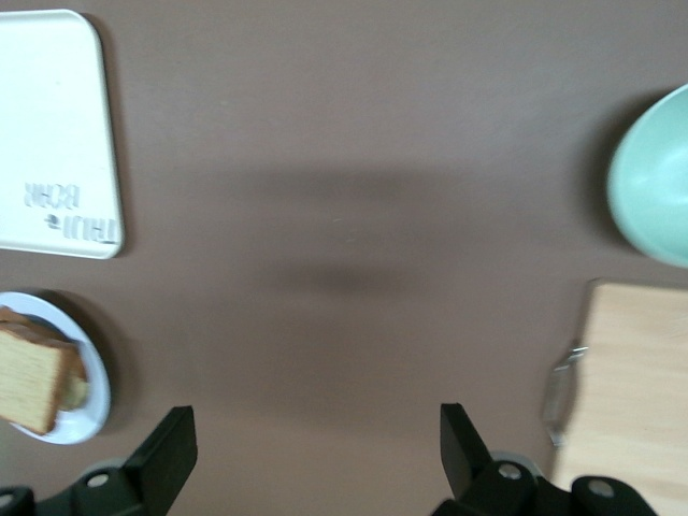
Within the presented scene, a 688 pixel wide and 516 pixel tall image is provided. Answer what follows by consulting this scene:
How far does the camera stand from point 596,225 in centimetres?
35.8

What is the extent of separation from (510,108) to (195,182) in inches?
12.60

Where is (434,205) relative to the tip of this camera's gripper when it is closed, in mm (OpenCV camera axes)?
(93, -110, 225)

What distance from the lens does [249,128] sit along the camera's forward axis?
41.6cm

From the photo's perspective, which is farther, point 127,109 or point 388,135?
point 127,109

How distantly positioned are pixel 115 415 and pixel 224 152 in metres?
0.407

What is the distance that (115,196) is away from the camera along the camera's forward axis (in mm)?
473

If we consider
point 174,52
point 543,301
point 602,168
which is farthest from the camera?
point 174,52

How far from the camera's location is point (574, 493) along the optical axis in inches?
3.80

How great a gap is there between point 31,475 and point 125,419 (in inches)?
9.77

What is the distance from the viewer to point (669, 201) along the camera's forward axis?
0.330 meters

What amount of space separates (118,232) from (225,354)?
0.190 meters

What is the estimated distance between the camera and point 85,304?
533 millimetres

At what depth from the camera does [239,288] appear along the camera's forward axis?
0.467 meters

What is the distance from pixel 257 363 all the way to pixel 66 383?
239 millimetres

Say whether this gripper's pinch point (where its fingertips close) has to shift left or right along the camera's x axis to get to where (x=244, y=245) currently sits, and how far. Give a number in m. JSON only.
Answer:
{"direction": "left", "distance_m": 0.099}

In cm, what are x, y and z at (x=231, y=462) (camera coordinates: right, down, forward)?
(-14.9, 26.5, 53.9)

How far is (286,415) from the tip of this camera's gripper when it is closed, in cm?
36.1

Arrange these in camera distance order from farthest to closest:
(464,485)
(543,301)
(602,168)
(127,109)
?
(127,109) > (543,301) > (602,168) > (464,485)

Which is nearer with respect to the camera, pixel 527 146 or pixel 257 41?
pixel 527 146

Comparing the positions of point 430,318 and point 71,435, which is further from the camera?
point 71,435

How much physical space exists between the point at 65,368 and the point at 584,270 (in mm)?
574

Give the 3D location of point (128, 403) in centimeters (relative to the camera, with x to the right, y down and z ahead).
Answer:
(-29.6, 19.5, 56.0)

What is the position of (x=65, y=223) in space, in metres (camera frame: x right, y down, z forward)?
(-0.344, -0.045, 0.505)

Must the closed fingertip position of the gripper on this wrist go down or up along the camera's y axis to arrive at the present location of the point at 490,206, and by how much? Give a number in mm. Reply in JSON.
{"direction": "up", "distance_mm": 108}

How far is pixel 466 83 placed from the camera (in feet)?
1.166

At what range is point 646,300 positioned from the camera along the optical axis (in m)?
0.354
